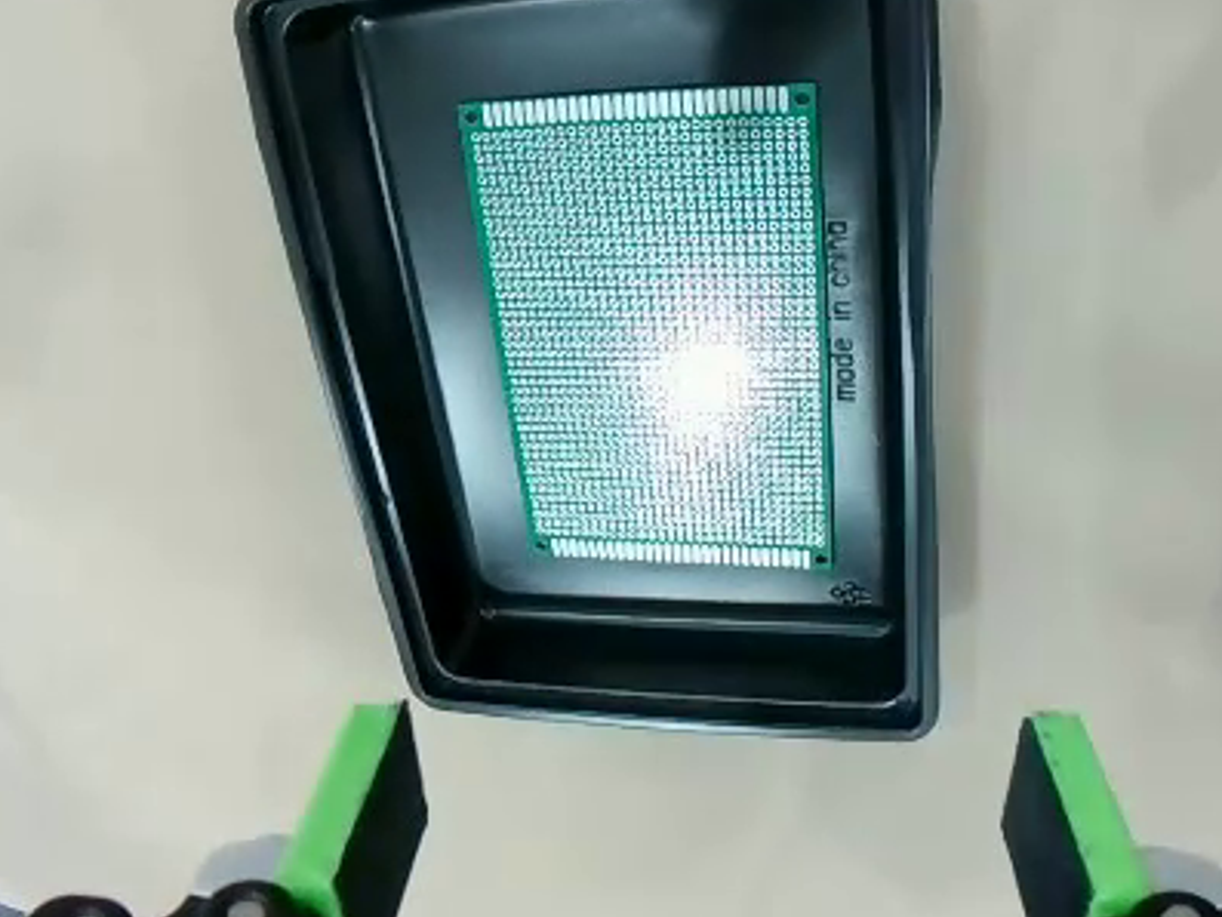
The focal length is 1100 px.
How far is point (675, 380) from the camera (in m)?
0.258
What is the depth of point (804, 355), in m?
0.248
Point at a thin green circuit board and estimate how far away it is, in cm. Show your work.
Location: (647, 220)
Endpoints: (496, 338), (822, 325)
Apparent size = √((822 − 496)² + (338 − 325)²) = 326 px
Real size ≈ 7.8 cm
Distance = focal length × real size / apparent size = 1100 × 7.8 / 326 = 26.3 cm
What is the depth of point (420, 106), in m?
0.237
